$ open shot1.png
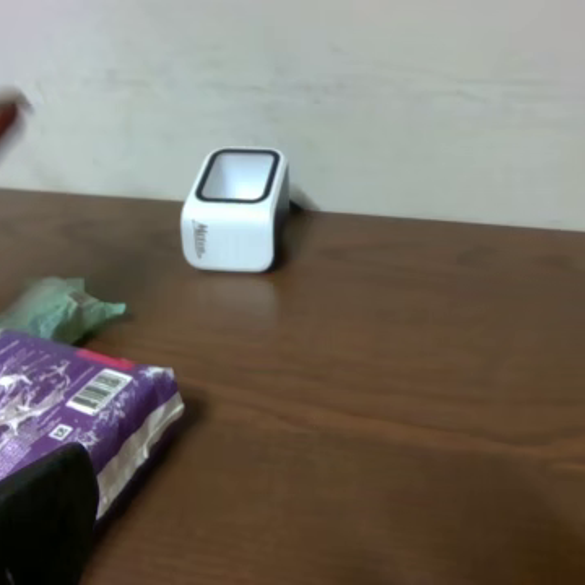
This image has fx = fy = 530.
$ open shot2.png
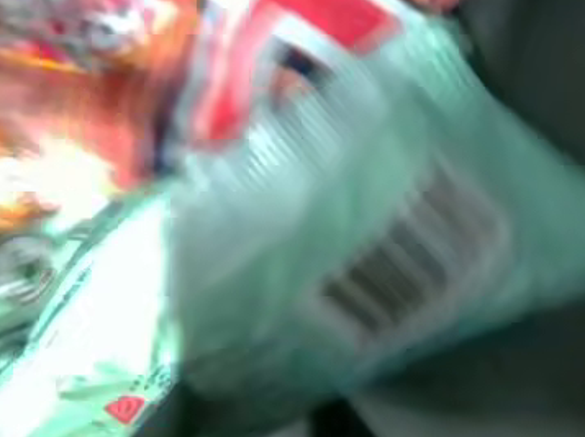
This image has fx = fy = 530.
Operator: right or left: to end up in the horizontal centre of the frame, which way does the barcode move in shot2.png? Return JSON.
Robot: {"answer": "left"}
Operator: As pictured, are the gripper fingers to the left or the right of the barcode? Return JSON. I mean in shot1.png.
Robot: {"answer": "right"}
